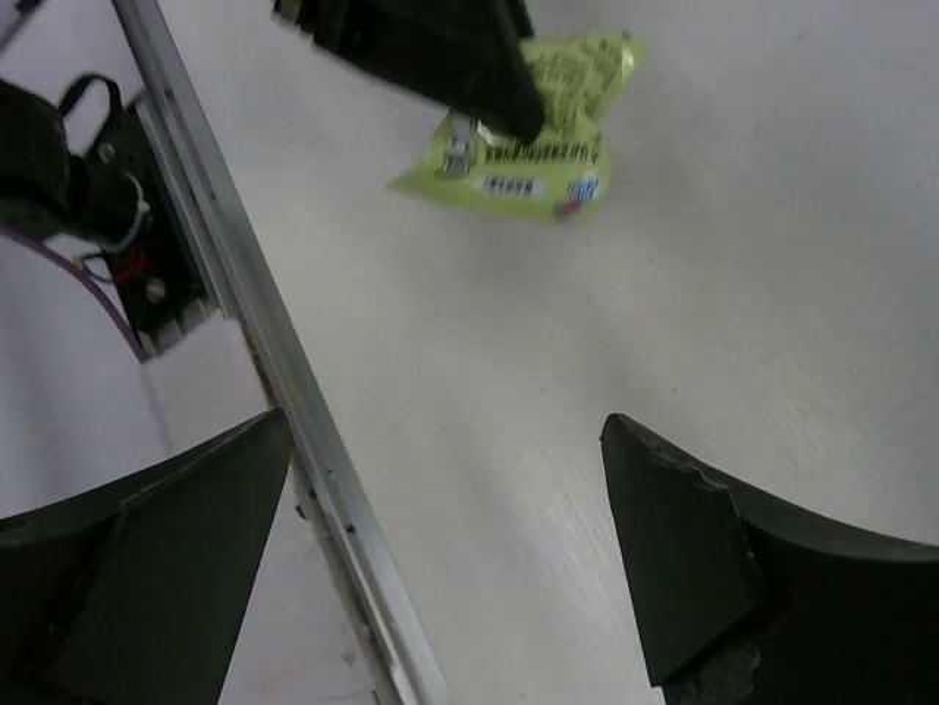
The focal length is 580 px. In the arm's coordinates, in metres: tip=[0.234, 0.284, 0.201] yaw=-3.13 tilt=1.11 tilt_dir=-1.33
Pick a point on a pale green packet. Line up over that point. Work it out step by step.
Pale green packet: at (552, 176)
Where the gripper would land: (600, 443)
Error right in the picture ≈ 0.016 m (measured parallel to the ground, though from here the point appears left of the landing spot)
Error up in the picture ≈ 0.087 m
Picture right, in the arm's axes = (cos(yaw), sin(yaw)) = (cos(-3.13), sin(-3.13)) = (-1.000, -0.012)
Picture up, in the arm's axes = (-sin(yaw), cos(yaw)) = (0.012, -1.000)
Move = error right × picture right + error up × picture up = 0.016 × (-1.000, -0.012) + 0.087 × (0.012, -1.000) = (-0.015, -0.087) m
Goal = tip + move = (0.234, 0.284) + (-0.015, -0.087) = (0.219, 0.197) m
Length of the move = √((-0.015)² + (-0.087)²) = 0.088 m
Lined up to begin with (within 0.02 m)? 0.088 ≥ 0.02, so no
